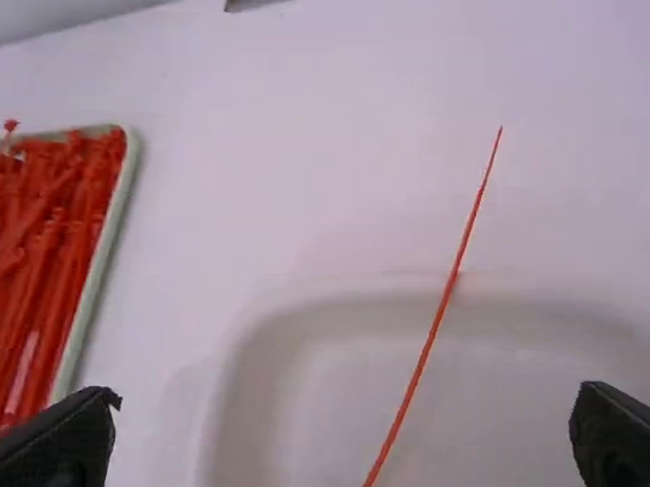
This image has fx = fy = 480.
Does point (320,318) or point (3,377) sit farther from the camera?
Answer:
point (3,377)
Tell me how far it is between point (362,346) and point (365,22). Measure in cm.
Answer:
22.1
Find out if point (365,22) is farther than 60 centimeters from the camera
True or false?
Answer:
False.
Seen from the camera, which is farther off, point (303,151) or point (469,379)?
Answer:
point (303,151)
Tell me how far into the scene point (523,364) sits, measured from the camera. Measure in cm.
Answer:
20.3
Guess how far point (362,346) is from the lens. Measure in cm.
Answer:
23.3
